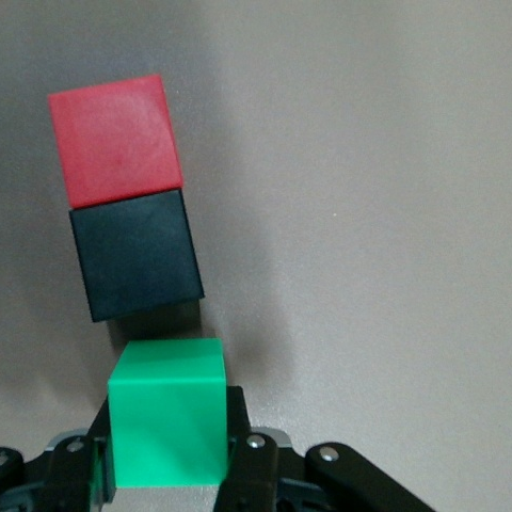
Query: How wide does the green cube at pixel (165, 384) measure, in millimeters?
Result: 35 mm
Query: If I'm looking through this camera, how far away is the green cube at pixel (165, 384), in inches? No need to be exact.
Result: 5 in
